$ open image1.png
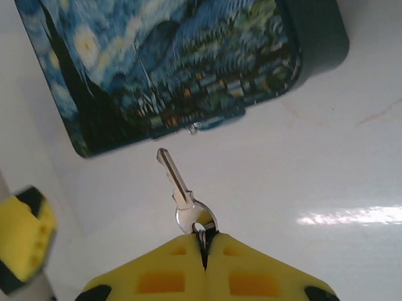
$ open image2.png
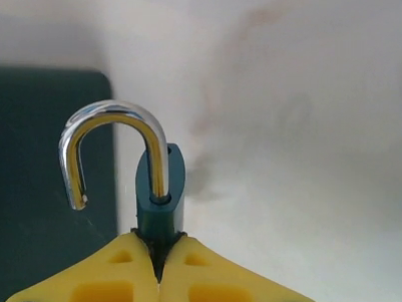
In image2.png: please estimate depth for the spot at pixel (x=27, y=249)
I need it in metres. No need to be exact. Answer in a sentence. The distance from the camera to the spot at pixel (x=27, y=249) is 0.12 m.
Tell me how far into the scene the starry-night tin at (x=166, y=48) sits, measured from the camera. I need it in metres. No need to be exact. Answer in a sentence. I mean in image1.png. The starry-night tin at (x=166, y=48) is at a depth of 0.14 m.
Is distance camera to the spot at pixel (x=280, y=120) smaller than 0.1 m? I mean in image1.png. no
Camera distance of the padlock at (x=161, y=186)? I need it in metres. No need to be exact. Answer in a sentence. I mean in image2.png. The distance from the camera to the padlock at (x=161, y=186) is 0.09 m.
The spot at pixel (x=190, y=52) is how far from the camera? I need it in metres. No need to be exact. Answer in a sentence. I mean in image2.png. The spot at pixel (x=190, y=52) appears at a camera distance of 0.13 m.
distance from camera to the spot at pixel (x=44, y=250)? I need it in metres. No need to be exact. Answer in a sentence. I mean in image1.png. The range from the camera to the spot at pixel (x=44, y=250) is 0.22 m.
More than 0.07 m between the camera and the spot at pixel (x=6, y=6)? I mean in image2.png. yes
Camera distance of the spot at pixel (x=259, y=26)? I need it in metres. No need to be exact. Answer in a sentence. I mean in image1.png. Measured from the camera, the spot at pixel (x=259, y=26) is 0.11 m away.
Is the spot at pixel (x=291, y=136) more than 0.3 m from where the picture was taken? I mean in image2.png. no
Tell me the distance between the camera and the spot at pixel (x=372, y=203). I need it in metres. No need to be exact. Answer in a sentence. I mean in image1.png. The range from the camera to the spot at pixel (x=372, y=203) is 0.18 m.
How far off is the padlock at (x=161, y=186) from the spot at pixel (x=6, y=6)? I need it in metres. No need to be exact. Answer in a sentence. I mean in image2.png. The spot at pixel (x=6, y=6) and the padlock at (x=161, y=186) sit about 0.14 m from each other.
